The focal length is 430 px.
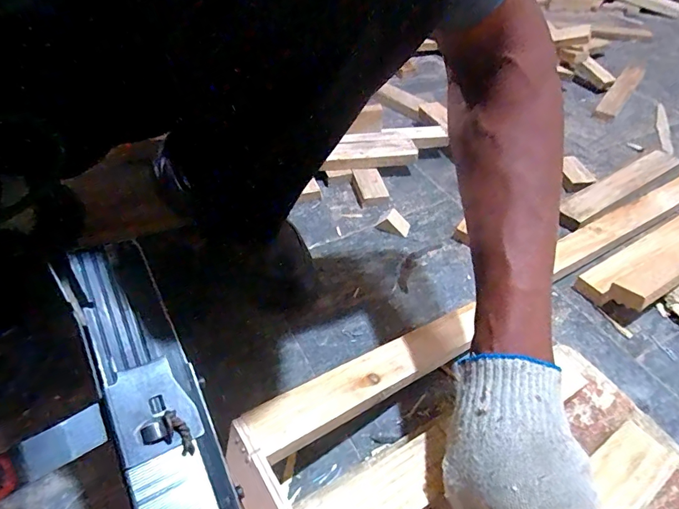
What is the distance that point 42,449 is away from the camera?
21.1 cm

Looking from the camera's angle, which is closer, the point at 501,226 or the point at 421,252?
the point at 501,226

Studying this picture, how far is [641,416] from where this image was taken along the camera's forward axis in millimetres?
385

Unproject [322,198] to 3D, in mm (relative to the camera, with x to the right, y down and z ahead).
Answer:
(-24, -80, 617)

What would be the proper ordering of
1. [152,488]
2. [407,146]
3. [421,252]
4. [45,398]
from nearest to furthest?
[152,488] → [45,398] → [421,252] → [407,146]

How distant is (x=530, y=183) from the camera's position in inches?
11.44

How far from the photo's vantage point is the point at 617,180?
25.30 inches

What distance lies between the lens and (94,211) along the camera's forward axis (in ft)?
1.44

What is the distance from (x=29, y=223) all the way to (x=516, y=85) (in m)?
0.43

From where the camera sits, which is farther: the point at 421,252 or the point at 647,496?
the point at 421,252

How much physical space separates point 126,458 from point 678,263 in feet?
1.87

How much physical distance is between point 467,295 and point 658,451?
21.8 centimetres

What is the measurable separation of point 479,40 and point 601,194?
16.29 inches

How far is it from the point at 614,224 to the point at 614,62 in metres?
0.63

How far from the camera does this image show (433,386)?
1.370 ft

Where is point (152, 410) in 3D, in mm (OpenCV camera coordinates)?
(-95, 80, 221)

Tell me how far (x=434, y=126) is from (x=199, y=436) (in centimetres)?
59.8

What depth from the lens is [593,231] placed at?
551 mm

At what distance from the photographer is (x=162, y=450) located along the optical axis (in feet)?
0.70

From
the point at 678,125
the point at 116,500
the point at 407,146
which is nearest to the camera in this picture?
the point at 116,500

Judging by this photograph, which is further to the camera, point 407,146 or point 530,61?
point 407,146

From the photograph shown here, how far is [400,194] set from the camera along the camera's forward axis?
0.63 m

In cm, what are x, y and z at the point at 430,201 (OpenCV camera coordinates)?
(13.1, -7.6, 61.7)
